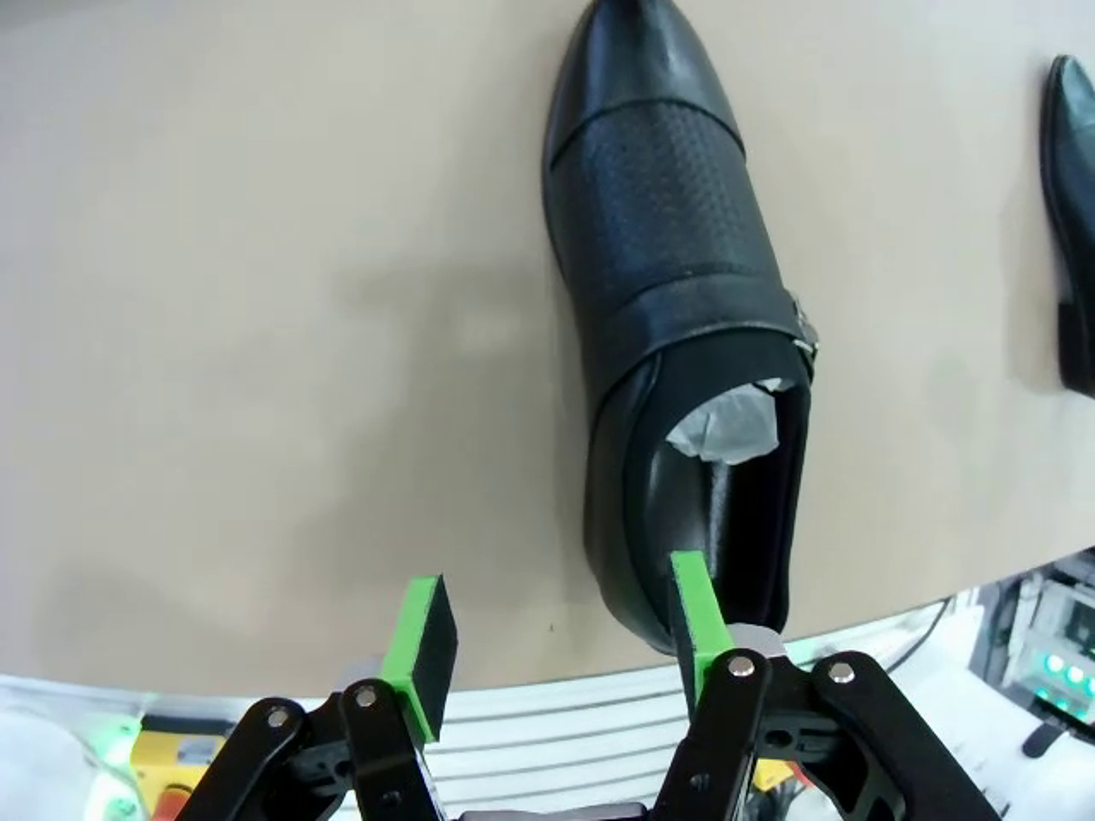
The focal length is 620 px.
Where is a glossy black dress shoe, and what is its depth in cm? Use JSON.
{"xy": [686, 315], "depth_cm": 18.2}
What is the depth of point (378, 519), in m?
0.253
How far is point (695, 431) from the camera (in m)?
0.202
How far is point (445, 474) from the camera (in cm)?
25.7
